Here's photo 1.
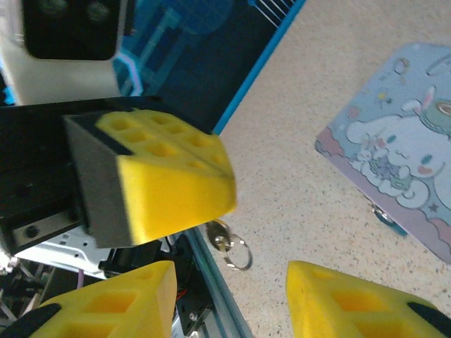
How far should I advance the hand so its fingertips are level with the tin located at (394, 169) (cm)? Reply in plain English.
Roughly 12.0 centimeters ahead of the tips.
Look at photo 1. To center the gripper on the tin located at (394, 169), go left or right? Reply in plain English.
For the tin located at (394, 169), it's right.
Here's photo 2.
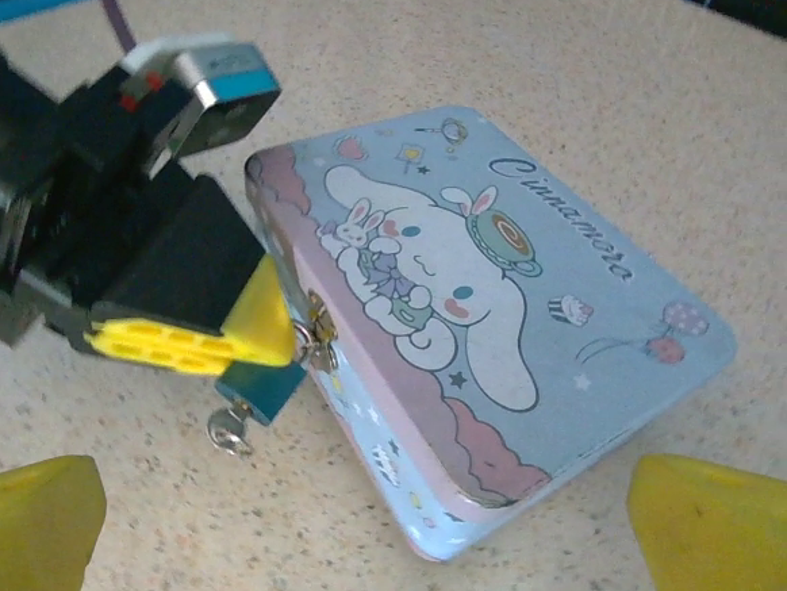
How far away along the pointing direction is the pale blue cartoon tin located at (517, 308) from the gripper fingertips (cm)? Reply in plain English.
Close to 10.6 centimeters.
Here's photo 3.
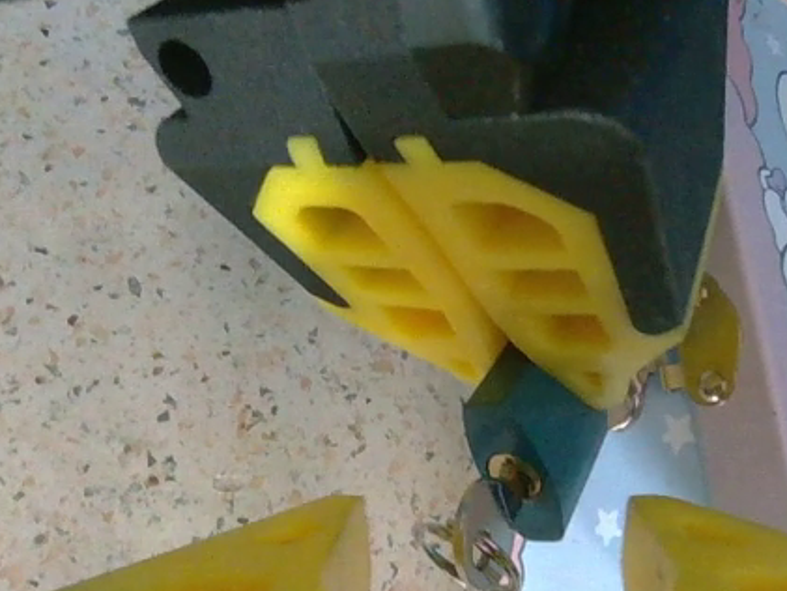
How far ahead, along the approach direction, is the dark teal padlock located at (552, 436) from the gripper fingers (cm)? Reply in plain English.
1.2 centimeters.
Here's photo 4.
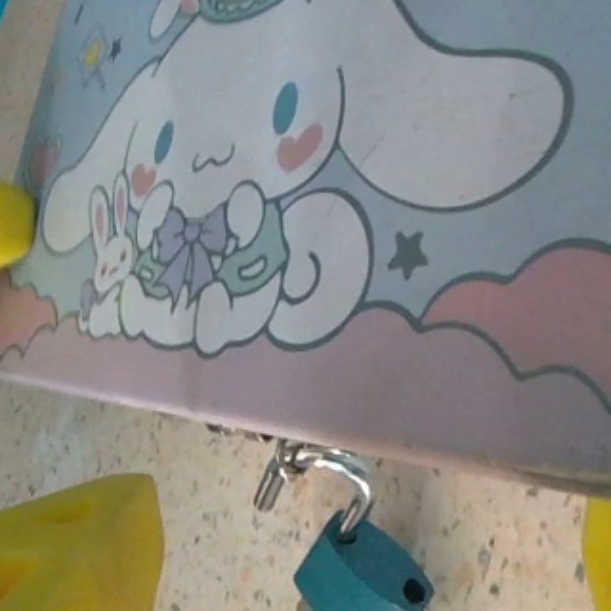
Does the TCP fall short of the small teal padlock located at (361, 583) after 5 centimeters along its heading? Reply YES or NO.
NO
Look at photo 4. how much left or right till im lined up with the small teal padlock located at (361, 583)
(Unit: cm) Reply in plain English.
Best guess: 0.1 centimeters left.
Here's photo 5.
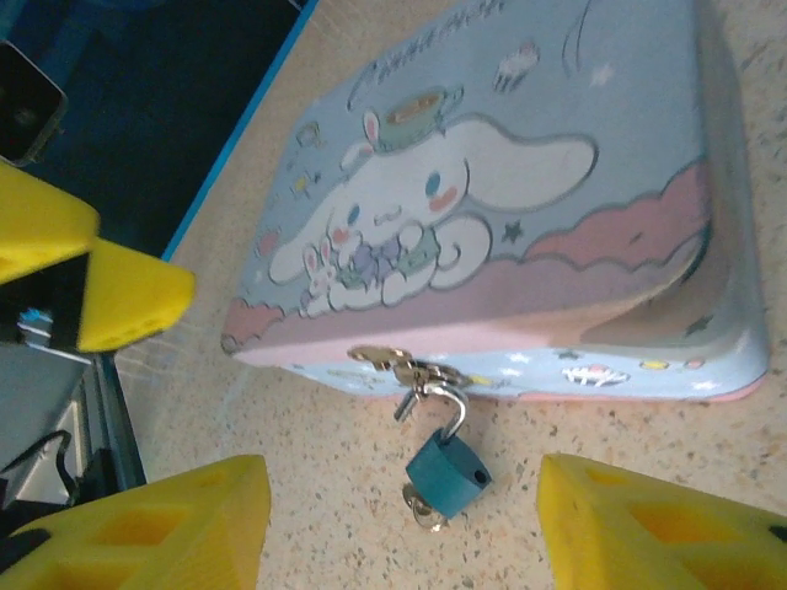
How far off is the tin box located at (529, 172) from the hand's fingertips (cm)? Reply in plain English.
7.4 centimeters.
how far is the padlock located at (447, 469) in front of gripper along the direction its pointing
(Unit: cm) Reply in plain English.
Still 4.9 centimeters.
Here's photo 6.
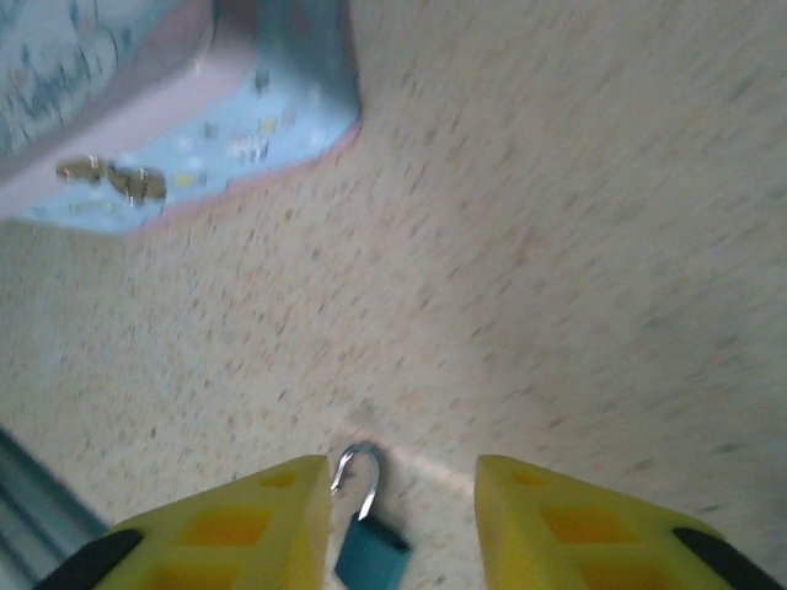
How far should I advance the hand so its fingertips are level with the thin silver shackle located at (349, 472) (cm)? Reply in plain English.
Estimated 6.9 centimeters.
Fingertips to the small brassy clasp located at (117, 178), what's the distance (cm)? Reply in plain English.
Around 16.5 centimeters, I'd say.
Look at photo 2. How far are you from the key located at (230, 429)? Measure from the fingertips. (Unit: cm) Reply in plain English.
Around 10.2 centimeters, I'd say.
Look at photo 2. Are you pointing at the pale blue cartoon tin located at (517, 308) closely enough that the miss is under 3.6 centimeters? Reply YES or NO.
NO
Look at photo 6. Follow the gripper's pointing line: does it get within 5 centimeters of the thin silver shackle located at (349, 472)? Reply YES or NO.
NO
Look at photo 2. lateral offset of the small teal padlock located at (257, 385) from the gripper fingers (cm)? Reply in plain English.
Around 3.6 centimeters left.
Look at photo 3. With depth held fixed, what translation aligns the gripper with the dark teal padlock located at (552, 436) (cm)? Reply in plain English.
Needs 0.8 centimeters right and 0.6 centimeters up to point at the dark teal padlock located at (552, 436).
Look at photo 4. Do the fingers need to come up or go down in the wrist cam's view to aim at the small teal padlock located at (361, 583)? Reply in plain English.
Camera frame says down.
